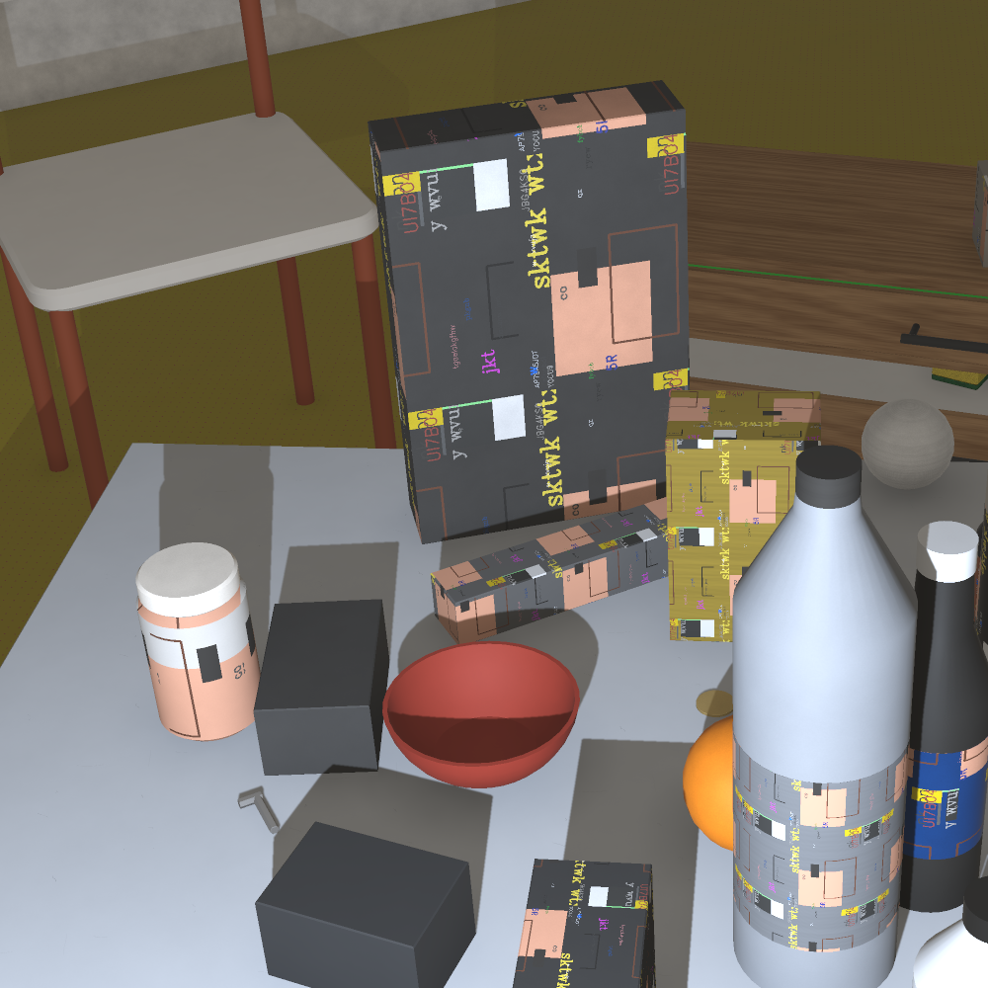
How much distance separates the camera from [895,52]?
3.970 meters

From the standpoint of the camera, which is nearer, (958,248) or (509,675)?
(509,675)

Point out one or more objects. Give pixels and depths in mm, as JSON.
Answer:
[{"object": "hex key", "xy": [261, 809], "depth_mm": 1169}, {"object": "bottle", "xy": [946, 726], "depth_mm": 995}]

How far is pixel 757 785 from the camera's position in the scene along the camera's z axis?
0.957 meters

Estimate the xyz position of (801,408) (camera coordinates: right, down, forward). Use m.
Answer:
(0.196, -0.054, 1.225)

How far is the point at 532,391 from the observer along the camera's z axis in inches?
53.40

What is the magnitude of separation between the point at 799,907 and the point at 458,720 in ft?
1.017

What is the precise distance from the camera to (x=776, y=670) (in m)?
0.908

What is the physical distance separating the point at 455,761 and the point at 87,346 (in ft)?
6.778

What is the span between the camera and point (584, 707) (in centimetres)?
123.7

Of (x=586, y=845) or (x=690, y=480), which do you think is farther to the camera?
(x=690, y=480)

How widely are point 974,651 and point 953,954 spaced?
0.184 meters

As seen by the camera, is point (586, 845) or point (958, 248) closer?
point (586, 845)

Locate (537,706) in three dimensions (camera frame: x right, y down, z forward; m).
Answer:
(0.028, 0.135, 1.219)

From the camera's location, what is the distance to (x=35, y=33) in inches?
157.06

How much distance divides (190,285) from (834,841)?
8.154 feet

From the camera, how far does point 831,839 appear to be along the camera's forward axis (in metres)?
0.953

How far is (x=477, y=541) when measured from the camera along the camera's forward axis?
1405 mm
